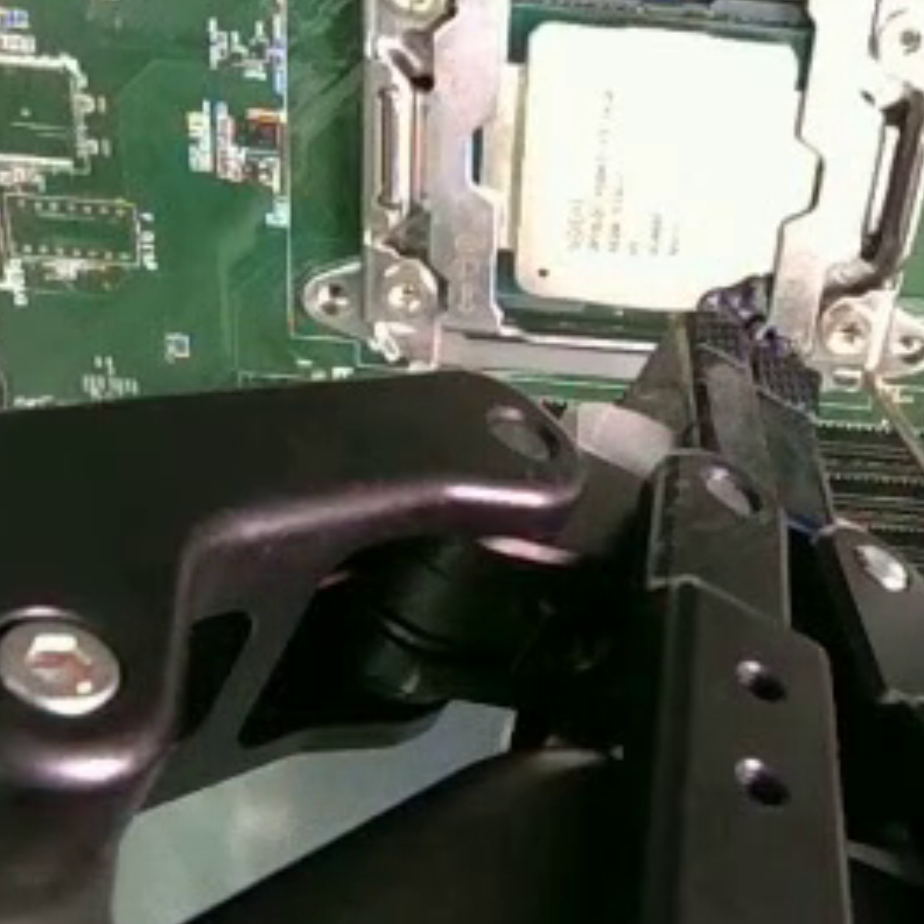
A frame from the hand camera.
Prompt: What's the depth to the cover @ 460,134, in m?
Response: Approximately 0.200 metres.

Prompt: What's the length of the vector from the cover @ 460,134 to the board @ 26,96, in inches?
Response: Approximately 2.6 inches.

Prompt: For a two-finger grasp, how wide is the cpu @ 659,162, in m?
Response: Approximately 0.044 metres.

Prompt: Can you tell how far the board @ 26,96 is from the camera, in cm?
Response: Approximately 20.4 centimetres.

